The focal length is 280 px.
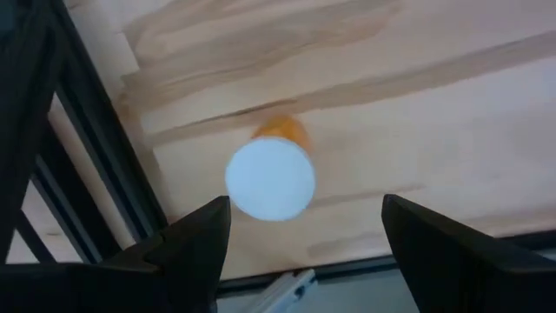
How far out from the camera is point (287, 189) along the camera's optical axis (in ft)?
0.471

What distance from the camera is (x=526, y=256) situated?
0.060m

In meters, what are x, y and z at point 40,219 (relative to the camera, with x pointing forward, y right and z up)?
(0.239, -0.207, -0.052)

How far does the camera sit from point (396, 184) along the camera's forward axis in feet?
0.686

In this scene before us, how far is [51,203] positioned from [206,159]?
5.04 inches

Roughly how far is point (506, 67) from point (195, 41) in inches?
7.77

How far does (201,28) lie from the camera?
0.179 meters

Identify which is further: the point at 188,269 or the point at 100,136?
the point at 100,136

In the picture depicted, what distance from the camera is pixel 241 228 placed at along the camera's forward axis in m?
0.234

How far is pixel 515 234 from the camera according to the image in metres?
0.217

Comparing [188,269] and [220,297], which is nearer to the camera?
[188,269]

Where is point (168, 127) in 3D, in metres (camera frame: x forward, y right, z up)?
(0.206, -0.082, 0.023)

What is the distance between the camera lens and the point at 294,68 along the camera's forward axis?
7.23 inches

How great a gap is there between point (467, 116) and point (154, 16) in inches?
8.49

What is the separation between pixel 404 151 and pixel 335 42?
0.089 m

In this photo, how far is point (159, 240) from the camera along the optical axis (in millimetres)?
69

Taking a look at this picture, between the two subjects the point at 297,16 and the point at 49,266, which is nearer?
the point at 49,266

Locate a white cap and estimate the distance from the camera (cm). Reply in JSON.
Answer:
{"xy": [270, 177], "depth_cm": 14.2}
